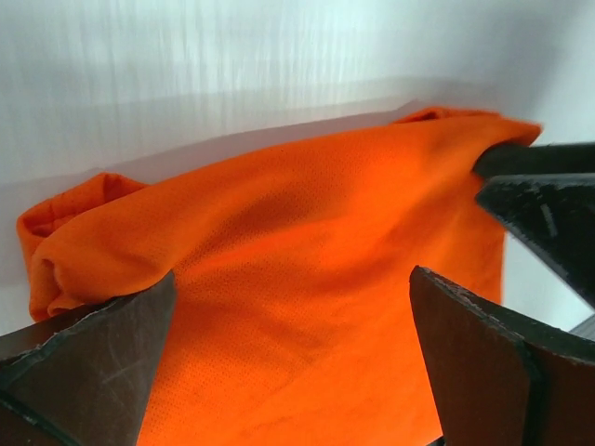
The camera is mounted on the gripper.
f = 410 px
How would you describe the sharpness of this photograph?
The image is somewhat soft, with fine detail blurred in places.
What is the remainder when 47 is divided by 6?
The remainder is 5, because 6 times 7 is 42 and 47 minus 42 is 5.
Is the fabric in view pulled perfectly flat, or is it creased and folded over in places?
Creased and folded over
What's the z-distance of the point at (111, 38) from the camera?
Around 112 millimeters.
Of the point at (313, 423) and the point at (532, 194), which lies nearer to the camera?
The point at (532, 194).
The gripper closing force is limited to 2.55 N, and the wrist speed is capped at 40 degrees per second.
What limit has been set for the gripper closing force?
2.55 N
Now determine: the point at (572, 38) or the orange t-shirt at (287, 279), which is farther from the camera?
The point at (572, 38).
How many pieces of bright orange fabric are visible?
One
The point at (241, 207) — depth?
Around 139 millimeters.
